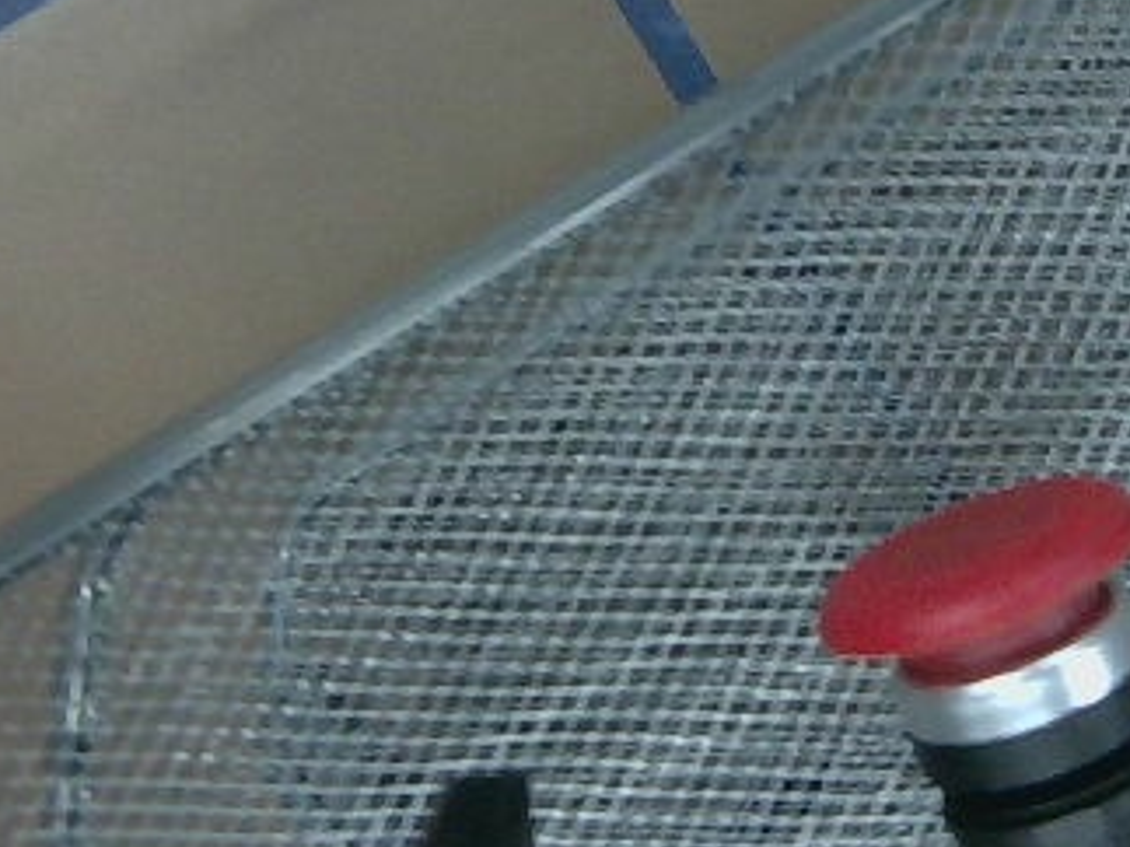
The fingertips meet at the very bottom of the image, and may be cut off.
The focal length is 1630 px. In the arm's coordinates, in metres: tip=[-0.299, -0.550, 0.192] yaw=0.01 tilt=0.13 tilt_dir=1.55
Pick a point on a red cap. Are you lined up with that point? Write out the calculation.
Red cap: pixel (984, 586)
Where the gripper would land: (887, 636)
Gap right in the image: about 0.014 m
Gap up in the image: about 0.009 m
Image right, in the arm's axes = (cos(yaw), sin(yaw)) = (cos(0.01), sin(0.01)) = (1.000, 0.010)
Image up, in the arm's axes = (-sin(yaw), cos(yaw)) = (-0.010, 1.000)
Move = gap right * image right + gap up * image up = 0.014 * (1.000, 0.010) + 0.009 * (-0.010, 1.000) = (0.014, 0.009) m
New position = tip + move = (-0.299, -0.550) + (0.014, 0.009) = (-0.285, -0.541) m
Distance to move = sqrt(0.014^2 + 0.009^2) = 0.017 m
Lined up (within 0.02 m)? 0.017 < 0.02, so yes
